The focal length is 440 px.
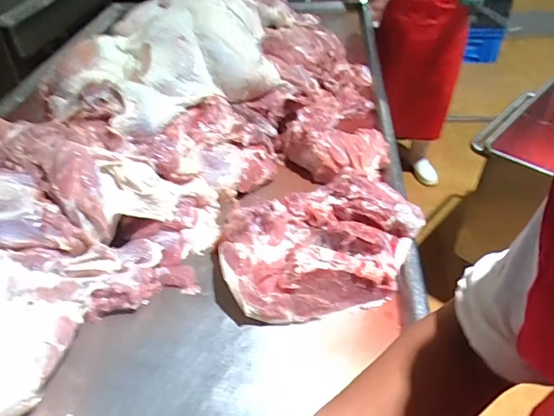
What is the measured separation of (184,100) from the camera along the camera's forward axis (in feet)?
3.18

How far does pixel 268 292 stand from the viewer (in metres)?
0.70

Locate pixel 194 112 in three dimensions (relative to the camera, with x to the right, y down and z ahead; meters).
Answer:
(-0.185, -0.215, 0.976)

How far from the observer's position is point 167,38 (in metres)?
1.01

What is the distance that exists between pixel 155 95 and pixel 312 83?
1.347ft

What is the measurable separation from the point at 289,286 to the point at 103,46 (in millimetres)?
724

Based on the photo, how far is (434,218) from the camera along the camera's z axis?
83.77 inches

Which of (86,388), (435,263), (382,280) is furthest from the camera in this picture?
(435,263)

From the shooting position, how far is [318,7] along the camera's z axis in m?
1.97

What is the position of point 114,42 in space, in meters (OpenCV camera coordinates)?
(-0.382, -0.390, 1.023)

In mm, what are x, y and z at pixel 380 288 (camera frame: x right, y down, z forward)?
(174, 136, 731)

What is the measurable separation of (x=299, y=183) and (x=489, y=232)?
33.28 inches

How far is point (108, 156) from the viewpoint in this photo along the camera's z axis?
795 millimetres

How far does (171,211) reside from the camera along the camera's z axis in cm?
85.1

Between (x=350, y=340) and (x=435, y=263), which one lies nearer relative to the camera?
(x=350, y=340)

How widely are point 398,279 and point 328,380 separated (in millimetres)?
218

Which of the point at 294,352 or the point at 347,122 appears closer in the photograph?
the point at 294,352

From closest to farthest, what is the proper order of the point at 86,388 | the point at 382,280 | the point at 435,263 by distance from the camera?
the point at 86,388, the point at 382,280, the point at 435,263

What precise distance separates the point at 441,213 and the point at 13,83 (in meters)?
2.03

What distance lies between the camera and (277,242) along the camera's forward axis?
743mm

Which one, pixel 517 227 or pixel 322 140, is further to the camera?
pixel 517 227

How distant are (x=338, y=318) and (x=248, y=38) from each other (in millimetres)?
723

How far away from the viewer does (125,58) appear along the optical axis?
39.84 inches
